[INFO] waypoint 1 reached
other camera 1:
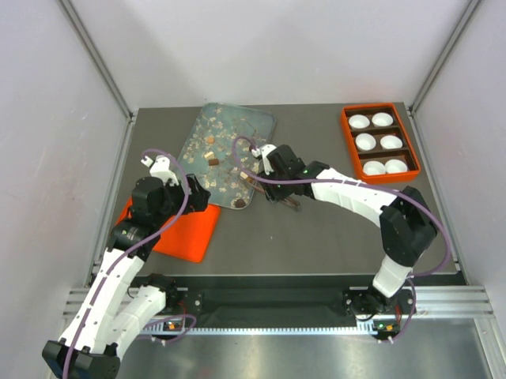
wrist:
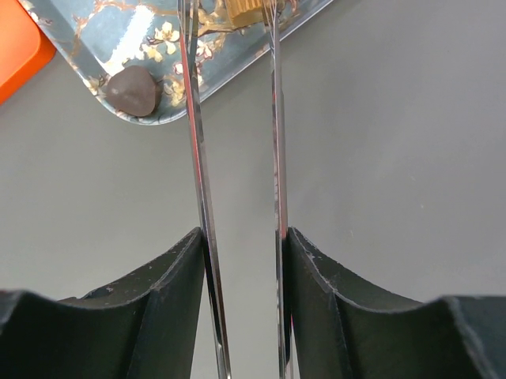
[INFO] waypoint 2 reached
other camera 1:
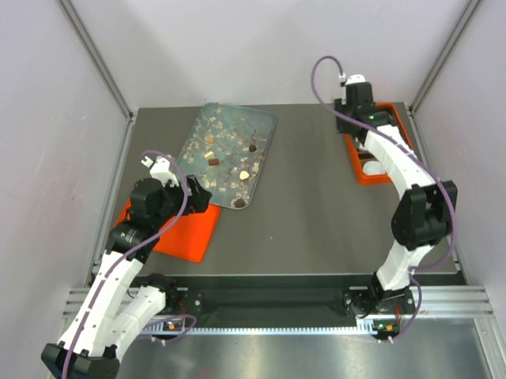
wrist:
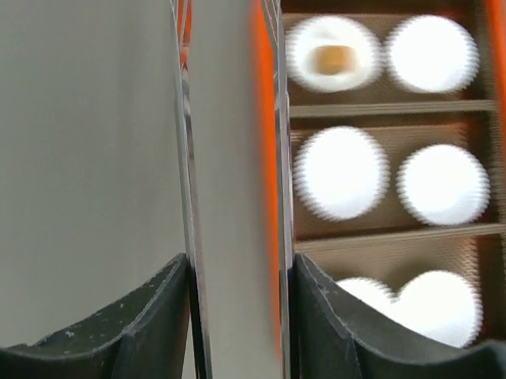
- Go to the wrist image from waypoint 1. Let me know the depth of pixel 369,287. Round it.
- 3in
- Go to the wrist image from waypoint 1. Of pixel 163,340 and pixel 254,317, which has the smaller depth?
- Pixel 163,340
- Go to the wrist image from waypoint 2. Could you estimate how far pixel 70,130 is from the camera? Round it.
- 13in
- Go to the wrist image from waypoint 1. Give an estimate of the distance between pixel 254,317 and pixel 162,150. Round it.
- 6in
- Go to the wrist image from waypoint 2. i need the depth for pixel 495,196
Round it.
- 14in
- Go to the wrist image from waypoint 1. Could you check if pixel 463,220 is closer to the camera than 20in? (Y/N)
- Y
